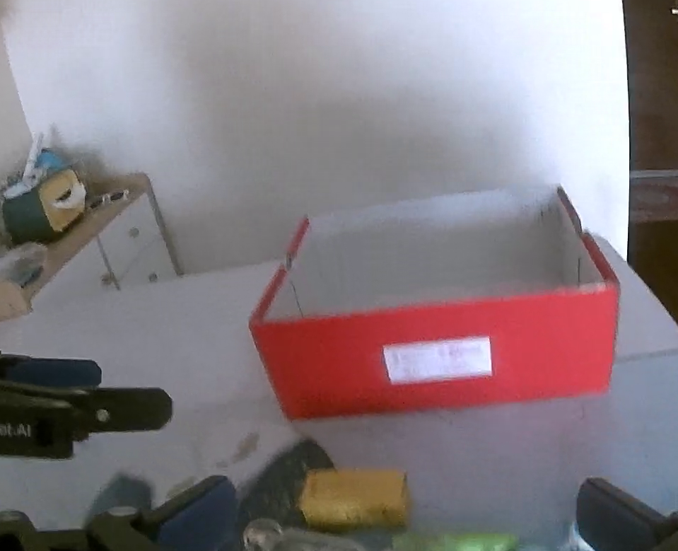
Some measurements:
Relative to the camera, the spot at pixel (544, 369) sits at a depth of 38cm.
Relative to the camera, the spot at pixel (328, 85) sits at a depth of 124cm.
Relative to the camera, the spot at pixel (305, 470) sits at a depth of 40cm.
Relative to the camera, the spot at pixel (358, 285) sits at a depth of 61cm.
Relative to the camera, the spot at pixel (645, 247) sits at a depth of 205cm.
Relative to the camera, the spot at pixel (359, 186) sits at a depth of 136cm.
